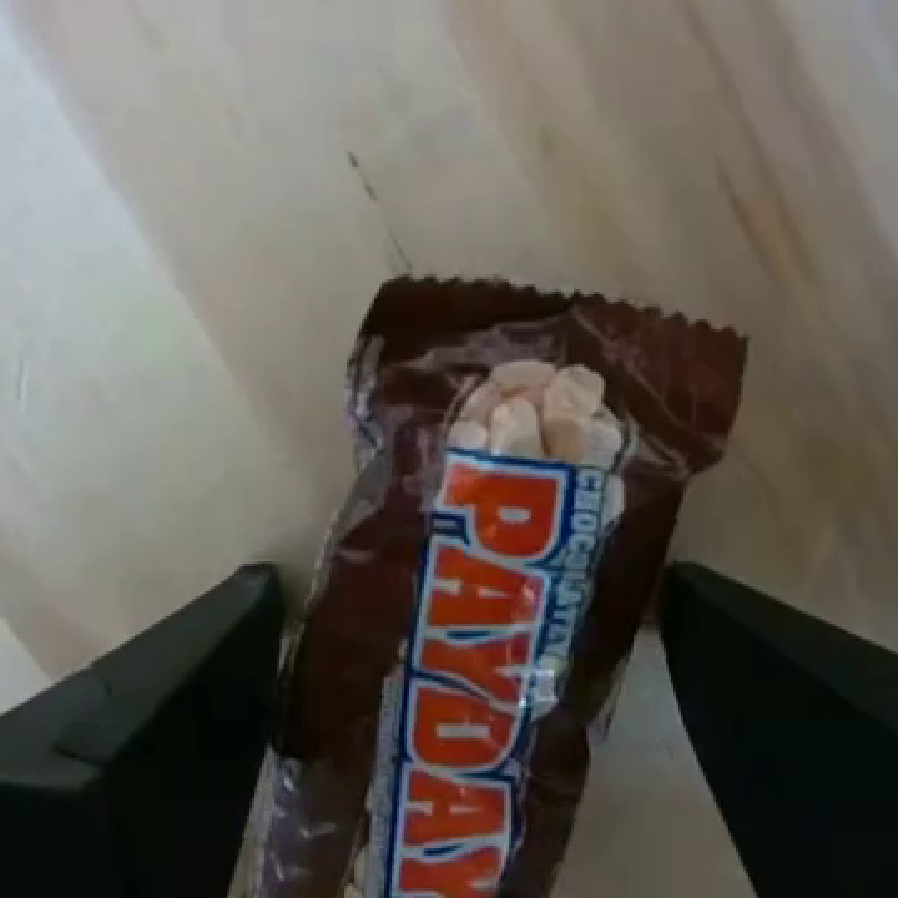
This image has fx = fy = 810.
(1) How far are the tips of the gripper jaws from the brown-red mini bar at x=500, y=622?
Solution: 27 millimeters
